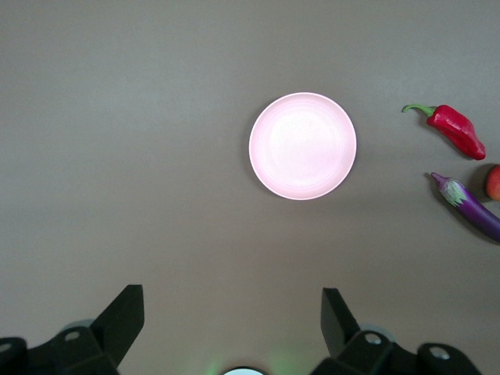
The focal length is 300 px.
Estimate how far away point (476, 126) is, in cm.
57.1
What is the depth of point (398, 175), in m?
0.594
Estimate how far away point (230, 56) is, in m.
0.554
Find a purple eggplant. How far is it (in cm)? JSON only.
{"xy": [458, 197], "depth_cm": 56.5}
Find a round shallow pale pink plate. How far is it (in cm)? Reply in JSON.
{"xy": [302, 137], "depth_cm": 57.6}
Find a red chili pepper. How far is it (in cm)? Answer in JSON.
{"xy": [443, 117], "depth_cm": 54.0}
